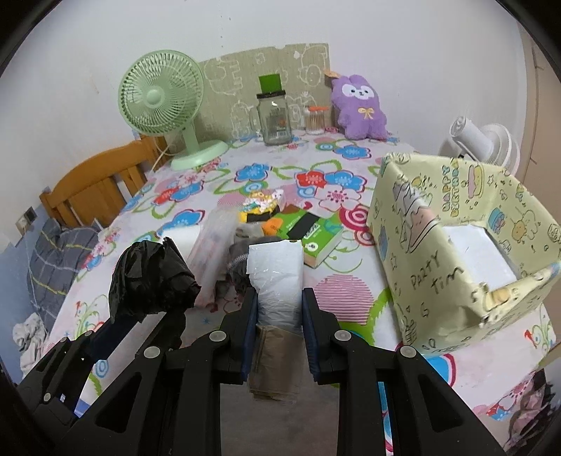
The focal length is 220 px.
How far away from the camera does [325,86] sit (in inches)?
20.13

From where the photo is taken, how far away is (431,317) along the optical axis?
0.095m

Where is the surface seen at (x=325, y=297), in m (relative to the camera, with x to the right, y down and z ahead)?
(0.042, 0.051, 0.188)

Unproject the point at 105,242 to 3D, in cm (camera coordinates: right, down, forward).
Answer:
(-33.2, 0.4, 31.6)

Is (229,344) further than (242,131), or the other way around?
(242,131)

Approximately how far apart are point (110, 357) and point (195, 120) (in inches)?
26.15

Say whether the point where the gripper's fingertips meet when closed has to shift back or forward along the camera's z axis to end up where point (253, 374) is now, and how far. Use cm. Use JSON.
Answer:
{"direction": "back", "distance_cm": 3.8}

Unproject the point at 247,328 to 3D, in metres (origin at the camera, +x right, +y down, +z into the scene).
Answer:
(-0.013, 0.036, 0.084)

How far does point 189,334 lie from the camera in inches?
6.92

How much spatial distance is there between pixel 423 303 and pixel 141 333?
249 mm

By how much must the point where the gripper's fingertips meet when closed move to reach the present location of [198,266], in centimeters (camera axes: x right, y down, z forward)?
(-6.7, -1.5, 4.1)

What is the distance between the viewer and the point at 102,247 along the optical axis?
30.6 centimetres

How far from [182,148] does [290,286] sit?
70.2 centimetres

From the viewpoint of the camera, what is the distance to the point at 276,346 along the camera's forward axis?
0.320ft

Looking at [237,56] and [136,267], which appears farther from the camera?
[237,56]

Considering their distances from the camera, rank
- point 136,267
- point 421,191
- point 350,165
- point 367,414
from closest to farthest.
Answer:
point 367,414 → point 136,267 → point 421,191 → point 350,165

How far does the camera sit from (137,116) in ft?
1.166

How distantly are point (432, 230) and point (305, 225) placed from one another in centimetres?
13.9

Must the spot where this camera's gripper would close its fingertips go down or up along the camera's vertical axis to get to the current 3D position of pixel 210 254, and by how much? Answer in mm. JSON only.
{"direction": "up", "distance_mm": 25}

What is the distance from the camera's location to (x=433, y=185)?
0.174 m

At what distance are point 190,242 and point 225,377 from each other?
5.99 inches

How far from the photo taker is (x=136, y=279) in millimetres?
105

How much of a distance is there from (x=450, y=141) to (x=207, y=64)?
0.902 m

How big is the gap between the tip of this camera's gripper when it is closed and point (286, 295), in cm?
2.1

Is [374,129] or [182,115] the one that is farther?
[374,129]

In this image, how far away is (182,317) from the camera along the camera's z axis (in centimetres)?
12.2

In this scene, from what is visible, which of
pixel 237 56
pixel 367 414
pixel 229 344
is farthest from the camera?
pixel 237 56
